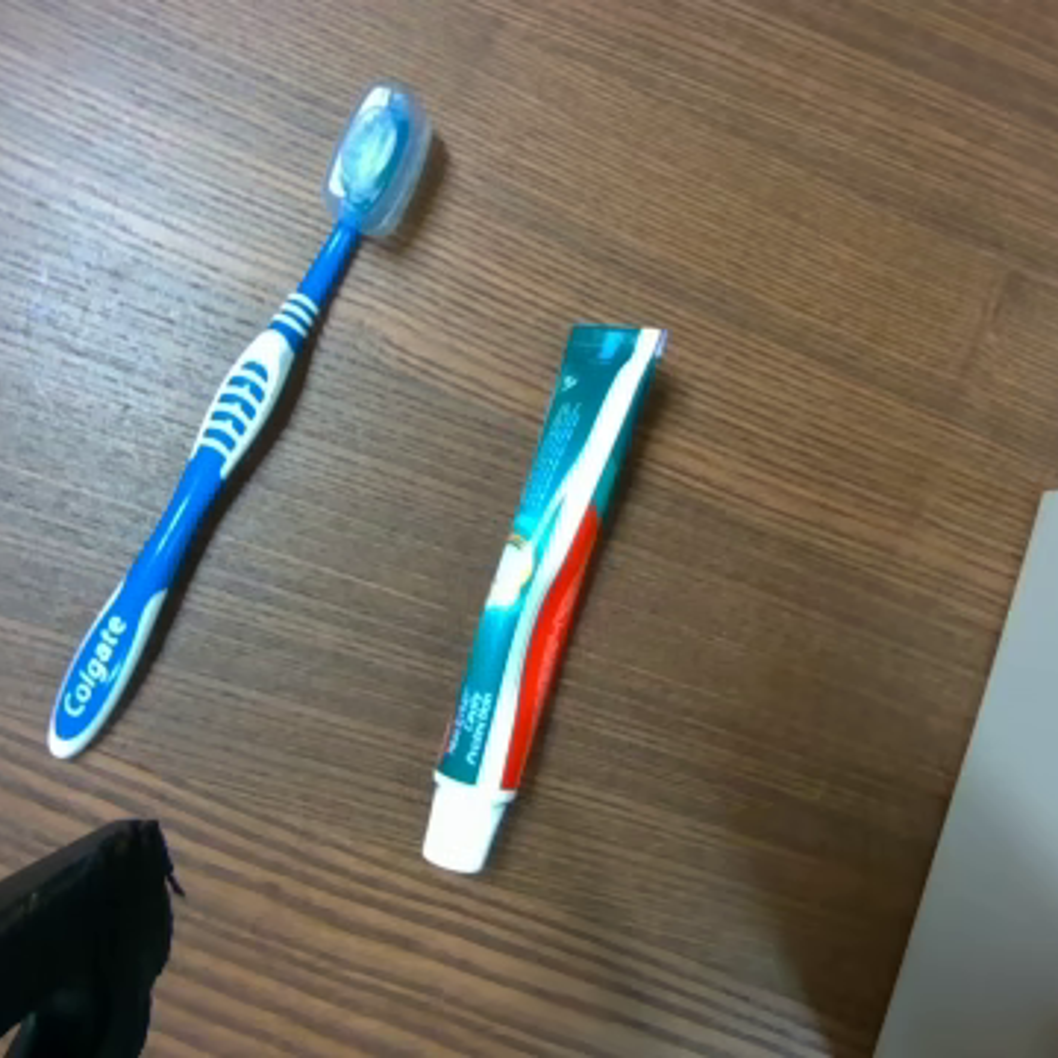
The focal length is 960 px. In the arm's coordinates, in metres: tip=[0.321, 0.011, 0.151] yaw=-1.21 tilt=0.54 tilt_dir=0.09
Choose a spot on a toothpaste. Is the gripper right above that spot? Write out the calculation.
Toothpaste: at (615, 354)
Spot straight below the gripper: (537, 701)
Error right in the image ≈ 0.018 m
Error up in the image ≈ 0.088 m
Image right, in the arm's axes = (cos(yaw), sin(yaw)) = (cos(-1.21), sin(-1.21)) = (0.353, -0.936)
Image up, in the arm's axes = (-sin(yaw), cos(yaw)) = (0.936, 0.353)
Move = error right * image right + error up * image up = 0.018 * (0.353, -0.936) + 0.088 * (0.936, 0.353) = (0.089, 0.014) m
Goal = tip + move = (0.321, 0.011) + (0.089, 0.014) = (0.410, 0.025) m
Length of the move = sqrt(0.089^2 + 0.014^2) = 0.090 m
Lined up (within 0.02 m)? 0.090 >= 0.02, so no
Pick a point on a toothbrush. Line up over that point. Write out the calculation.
Toothbrush: at (374, 174)
Spot straight below the gripper: (537, 701)
Error right in the image ≈ -0.043 m
Error up in the image ≈ 0.129 m
Image right, in the arm's axes = (cos(yaw), sin(yaw)) = (cos(-1.21), sin(-1.21)) = (0.353, -0.936)
Image up, in the arm's axes = (-sin(yaw), cos(yaw)) = (0.936, 0.353)
Move = error right * image right + error up * image up = -0.043 * (0.353, -0.936) + 0.129 * (0.936, 0.353) = (0.106, 0.086) m
Goal = tip + move = (0.321, 0.011) + (0.106, 0.086) = (0.427, 0.097) m
Length of the move = sqrt(0.106^2 + 0.086^2) = 0.136 m
Already lined up (within 0.02 m)? 0.136 >= 0.02, so no
